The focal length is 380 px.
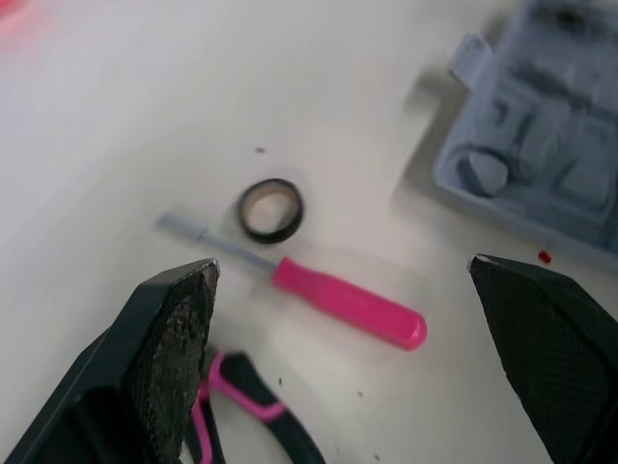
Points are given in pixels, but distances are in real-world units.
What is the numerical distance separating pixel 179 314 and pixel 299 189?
16.7 centimetres

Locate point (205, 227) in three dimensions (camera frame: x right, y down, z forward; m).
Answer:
(-0.065, -0.002, 0.227)

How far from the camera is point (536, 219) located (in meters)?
0.211

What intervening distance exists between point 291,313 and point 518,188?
147 millimetres

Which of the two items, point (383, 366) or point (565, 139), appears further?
point (565, 139)

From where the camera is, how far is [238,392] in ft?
0.580

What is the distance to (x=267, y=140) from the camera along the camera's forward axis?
0.253 metres

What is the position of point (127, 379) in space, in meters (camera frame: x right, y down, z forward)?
(-0.028, 0.022, 0.056)

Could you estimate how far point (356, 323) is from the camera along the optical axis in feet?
0.630

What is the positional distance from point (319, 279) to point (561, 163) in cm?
16.2

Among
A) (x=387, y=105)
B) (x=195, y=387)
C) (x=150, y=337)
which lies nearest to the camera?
(x=150, y=337)

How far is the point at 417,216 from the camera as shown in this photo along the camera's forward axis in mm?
222

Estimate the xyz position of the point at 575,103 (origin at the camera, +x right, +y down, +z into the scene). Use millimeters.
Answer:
(170, -82, 246)

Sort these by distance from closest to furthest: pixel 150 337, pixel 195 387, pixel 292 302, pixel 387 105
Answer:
pixel 150 337
pixel 195 387
pixel 292 302
pixel 387 105

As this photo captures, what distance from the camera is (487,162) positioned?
225 millimetres

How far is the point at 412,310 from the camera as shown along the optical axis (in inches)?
7.37

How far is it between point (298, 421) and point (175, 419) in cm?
12.0

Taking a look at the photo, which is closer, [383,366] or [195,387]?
[195,387]

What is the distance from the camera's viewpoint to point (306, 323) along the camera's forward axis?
0.200m

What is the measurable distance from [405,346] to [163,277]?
13.6 cm

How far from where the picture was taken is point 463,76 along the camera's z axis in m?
0.243

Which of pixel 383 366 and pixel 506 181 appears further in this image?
pixel 506 181

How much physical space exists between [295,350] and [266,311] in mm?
26
